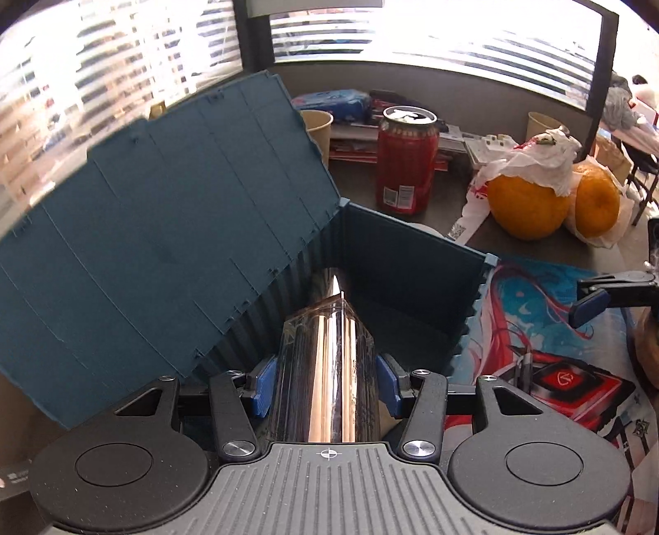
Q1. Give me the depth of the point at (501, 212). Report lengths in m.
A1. 0.291m.

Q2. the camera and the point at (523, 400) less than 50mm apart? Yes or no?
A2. No.

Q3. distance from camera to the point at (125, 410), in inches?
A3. 2.6in.

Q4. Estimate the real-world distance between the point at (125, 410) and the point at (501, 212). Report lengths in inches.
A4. 13.7in.

